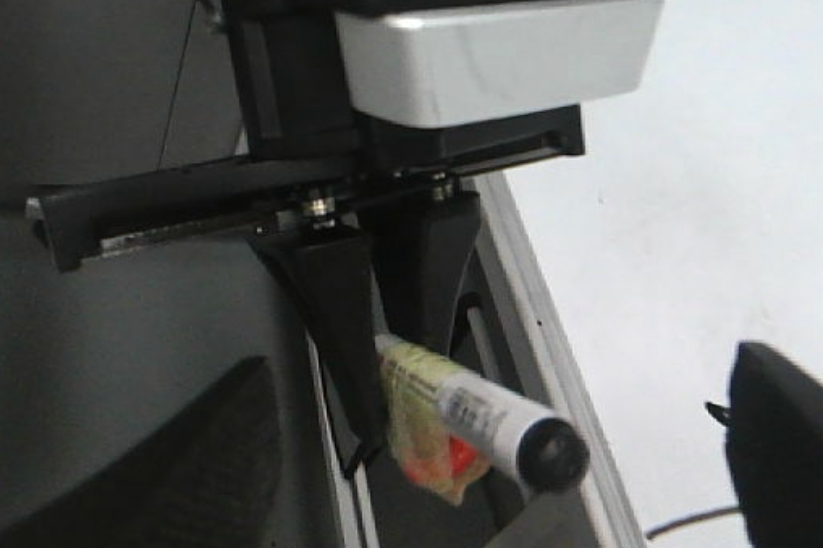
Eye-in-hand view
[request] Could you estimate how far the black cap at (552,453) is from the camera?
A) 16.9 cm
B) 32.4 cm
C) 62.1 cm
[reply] A
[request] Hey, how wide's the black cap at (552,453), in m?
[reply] 0.015 m
